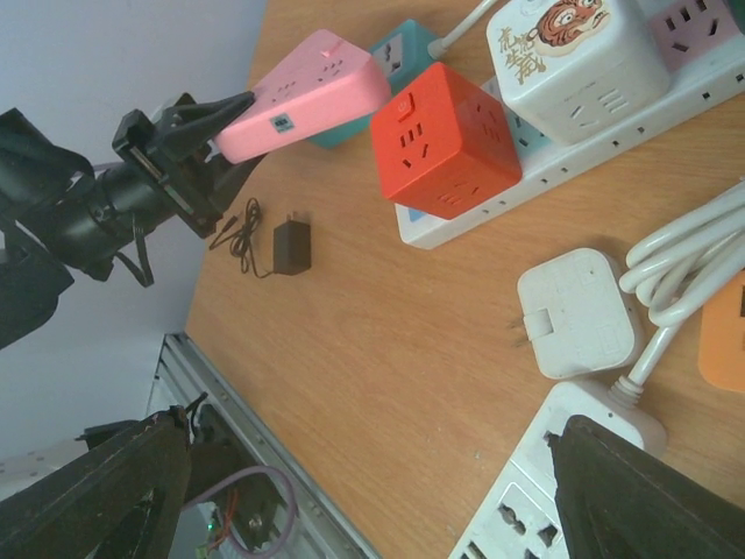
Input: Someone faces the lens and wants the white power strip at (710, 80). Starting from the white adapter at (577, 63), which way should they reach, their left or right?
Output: left
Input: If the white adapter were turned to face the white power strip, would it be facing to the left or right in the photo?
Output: right
